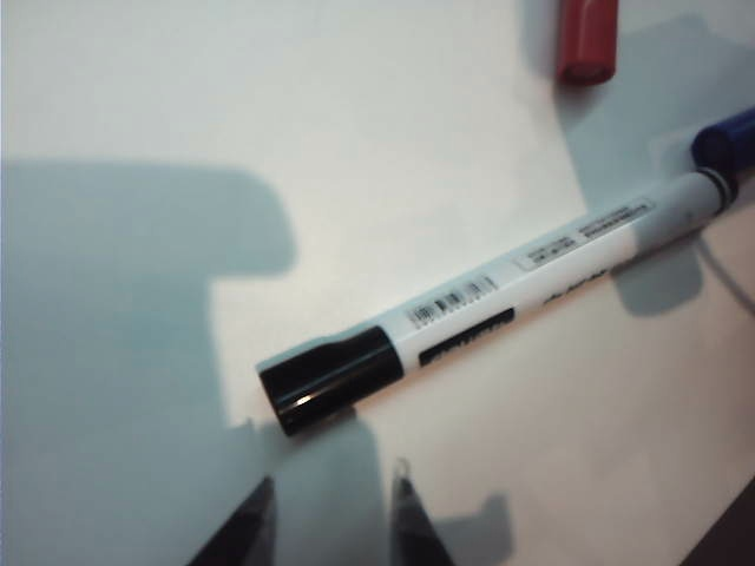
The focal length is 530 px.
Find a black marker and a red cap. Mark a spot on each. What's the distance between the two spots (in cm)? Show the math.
Black marker: pixel (485, 314), depth: about 13.3 cm
Red cap: pixel (588, 38), depth: about 14.3 cm
Offset in the image plane: about 7.8 cm
Depth offset = 14.3 - 13.3 = 1.0 cm
Total distance = sqrt(offset in the image plane^2 + depth offset^2) = sqrt(7.8^2 + 1.0^2) = 7.9 cm
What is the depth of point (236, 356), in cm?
13.0
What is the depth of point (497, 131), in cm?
14.9
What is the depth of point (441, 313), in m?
0.133
